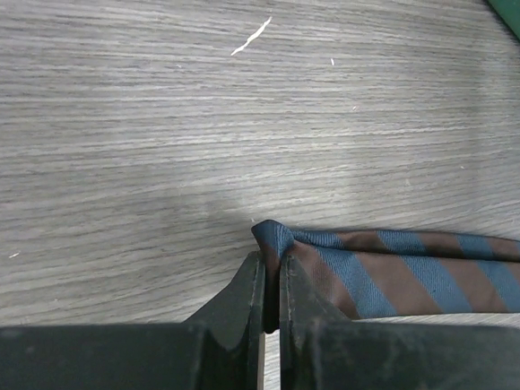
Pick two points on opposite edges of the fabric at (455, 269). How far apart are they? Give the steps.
True size ≈ 4.8 cm
Opposite edges: (452, 313), (459, 234)
Size in pixels = √((459 − 452)² + (313 − 234)²) = 79 px
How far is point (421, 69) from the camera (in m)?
0.213
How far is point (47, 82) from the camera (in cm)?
13.6
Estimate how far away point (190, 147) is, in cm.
16.1
